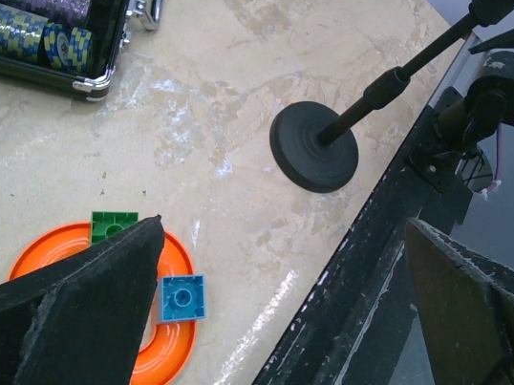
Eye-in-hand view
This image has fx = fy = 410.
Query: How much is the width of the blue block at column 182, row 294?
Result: Edge to edge, the blue block at column 182, row 294 spans 1.3 inches.
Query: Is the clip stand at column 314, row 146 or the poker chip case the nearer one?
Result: Of the clip stand at column 314, row 146 and the poker chip case, the one in front from the camera's view is the poker chip case.
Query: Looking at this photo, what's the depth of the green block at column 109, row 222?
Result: In this image, the depth of the green block at column 109, row 222 is roughly 11.9 inches.
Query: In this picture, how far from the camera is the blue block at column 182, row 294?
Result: The blue block at column 182, row 294 is at a depth of 12.0 inches.
